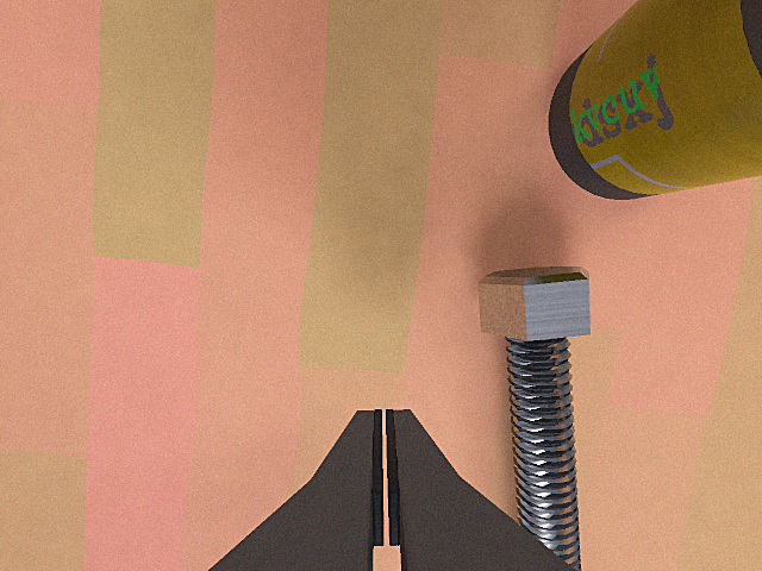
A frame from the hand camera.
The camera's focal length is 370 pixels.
Question: how much distance between gripper fingers and the bolt located at 542,391
Tell me briefly.
Answer: 2.0 inches in a straight line.

Question: Q: in the gripper's own frame, how should the end effector translate to align with the surface at 562,445? Tell me briefly.
Answer: Slide 2.2 inches to the right and 0.6 inches down.

Question: How far sideways must you move the gripper to be aligned with the surface at 106,414? Reply in plain English.
Answer: 4.1 inches to the left to line up with the surface at 106,414.

